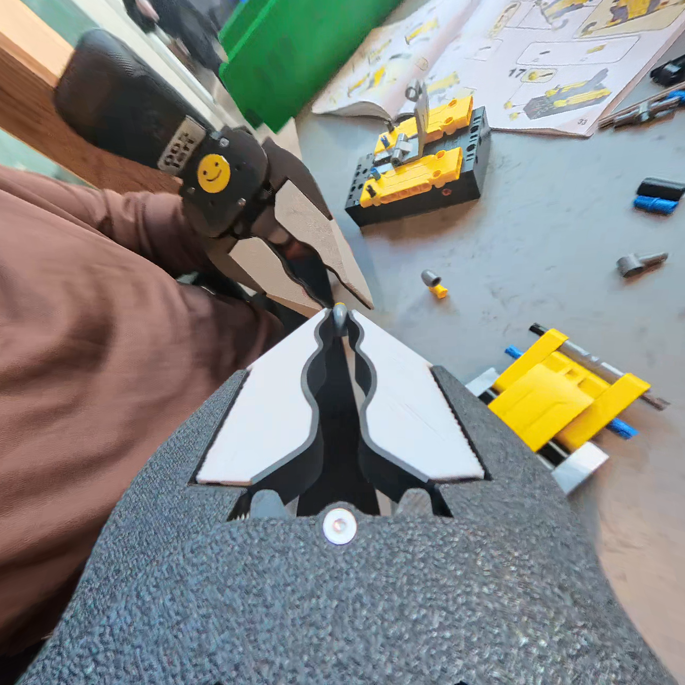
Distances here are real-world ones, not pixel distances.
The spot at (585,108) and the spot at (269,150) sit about twenty centimetres from each other.
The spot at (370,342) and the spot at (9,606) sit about twenty-seven centimetres from each other.
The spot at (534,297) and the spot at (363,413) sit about thirteen centimetres from each other.
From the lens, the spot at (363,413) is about eight centimetres away.
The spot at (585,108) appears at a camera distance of eighteen centimetres.
